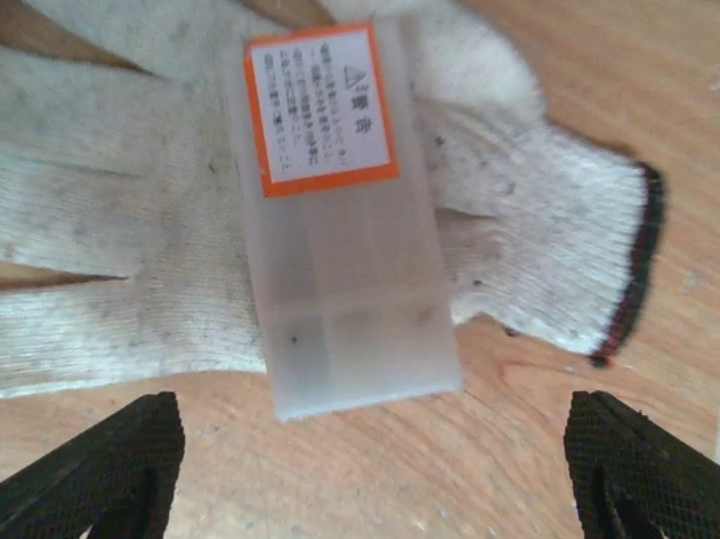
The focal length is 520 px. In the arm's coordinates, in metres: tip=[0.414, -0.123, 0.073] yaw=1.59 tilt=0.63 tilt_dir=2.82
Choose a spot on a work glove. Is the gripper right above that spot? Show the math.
Work glove: pixel (77, 168)
Spot straight below the gripper: (343, 391)
Offset right in the picture ≈ -0.068 m
Offset up in the picture ≈ 0.056 m
Picture right, in the arm's axes = (cos(yaw), sin(yaw)) = (cos(1.59), sin(1.59)) = (-0.019, 1.000)
Picture up, in the arm's axes = (-sin(yaw), cos(yaw)) = (-1.000, -0.019)
Move = offset right × picture right + offset up × picture up = -0.068 × (-0.019, 1.000) + 0.056 × (-1.000, -0.019) = (-0.055, -0.069) m
Goal = tip + move = (0.414, -0.123) + (-0.055, -0.069) = (0.359, -0.192) m
Length of the move = √((-0.055)² + (-0.069)²) = 0.088 m
Lined up (within 0.02 m)? 0.088 ≥ 0.02, so no
